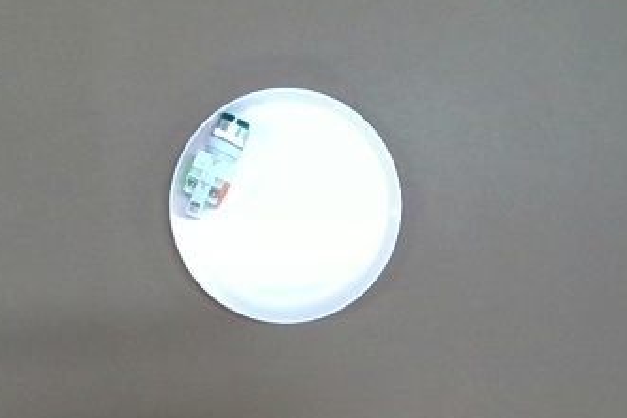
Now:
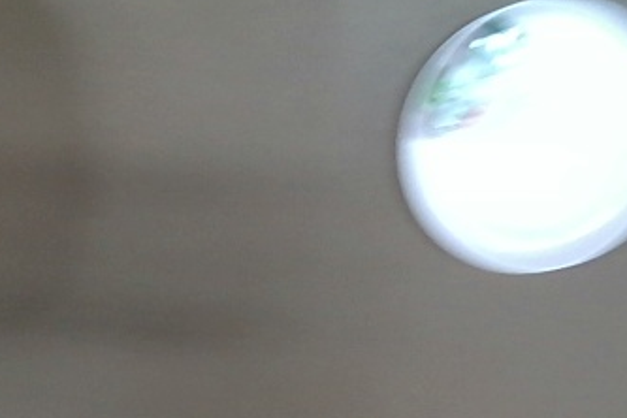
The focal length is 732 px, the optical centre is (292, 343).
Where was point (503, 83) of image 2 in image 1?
[248, 164]
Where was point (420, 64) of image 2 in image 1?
[176, 158]
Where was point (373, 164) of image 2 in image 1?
[152, 248]
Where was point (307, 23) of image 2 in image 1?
[72, 138]
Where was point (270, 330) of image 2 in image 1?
[89, 411]
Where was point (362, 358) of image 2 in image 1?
out of view
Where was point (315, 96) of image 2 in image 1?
[90, 198]
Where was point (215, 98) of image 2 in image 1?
[3, 212]
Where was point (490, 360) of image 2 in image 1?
[293, 407]
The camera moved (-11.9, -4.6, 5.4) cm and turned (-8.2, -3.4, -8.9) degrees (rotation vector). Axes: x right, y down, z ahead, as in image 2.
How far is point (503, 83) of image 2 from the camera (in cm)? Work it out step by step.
Match in image 1: (248, 164)
Lens distortion: small
Without the rotation = (248, 164) rotated by (8.2, 3.4, 8.9) degrees = (328, 47)
Shift in x = 328 - 503 = -175 px
Pixels from centre = 328 - 292 = 36 px
Depth = (focal length * move right - pixels from centre * move ahead) / shift = (732 * (-11.9) - 36 * 5.4) / (-175) = (-8710.8 - 194.4) / (-175) = -8905.2 / (-175) = 50.9 cm
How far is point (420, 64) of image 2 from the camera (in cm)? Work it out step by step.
Match in image 1: (176, 158)
Lens distortion: small
Without the rotation = (176, 158) rotated by (8.2, 3.4, 8.9) degrees = (255, 30)
Shift in x = 255 - 420 = -165 px
Pixels from centre = 255 - 292 = -37 px
Depth = (focal length * move right - pixels from centre * move ahead) / shift = (732 * (-11.9) - (-37) * 5.4) / (-165) = (-8710.8 - (-199.8)) / (-165) = -8511 / (-165) = 51.6 cm
